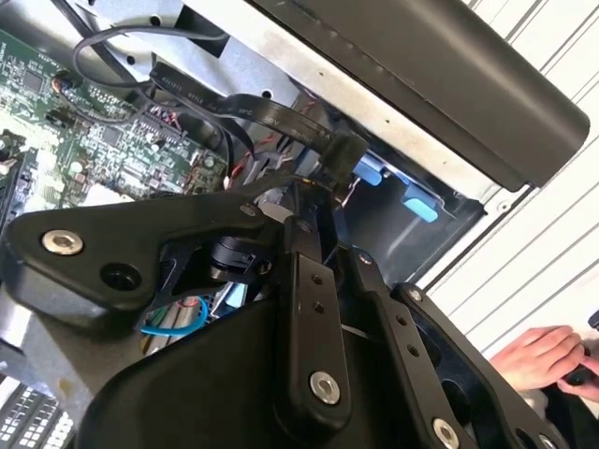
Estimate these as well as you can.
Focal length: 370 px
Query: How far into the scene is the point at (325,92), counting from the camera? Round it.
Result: around 5 inches
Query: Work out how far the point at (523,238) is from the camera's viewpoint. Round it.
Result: around 14 inches
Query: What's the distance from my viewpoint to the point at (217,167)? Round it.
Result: around 12 inches
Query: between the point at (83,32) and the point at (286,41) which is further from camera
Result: the point at (83,32)
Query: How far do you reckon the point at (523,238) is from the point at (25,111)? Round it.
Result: around 17 inches
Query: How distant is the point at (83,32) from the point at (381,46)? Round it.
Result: around 9 inches
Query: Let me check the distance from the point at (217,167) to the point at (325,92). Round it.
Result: around 7 inches
